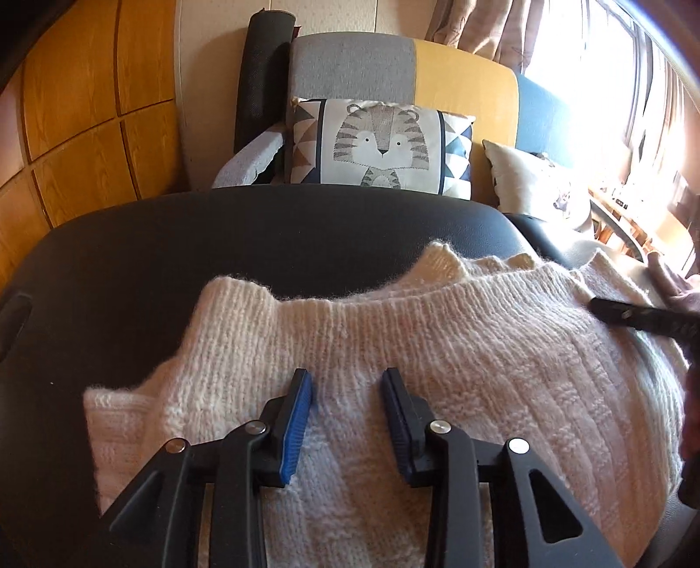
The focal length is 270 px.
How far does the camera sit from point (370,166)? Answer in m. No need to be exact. Approximately 0.63 meters.
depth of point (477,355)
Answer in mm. Somewhere near 114 millimeters.
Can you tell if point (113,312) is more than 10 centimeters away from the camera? yes
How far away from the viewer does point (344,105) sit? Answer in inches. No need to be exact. Roughly 23 inches.
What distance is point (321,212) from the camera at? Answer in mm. The depth is 268 millimeters.
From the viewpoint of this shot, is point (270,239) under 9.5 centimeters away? no
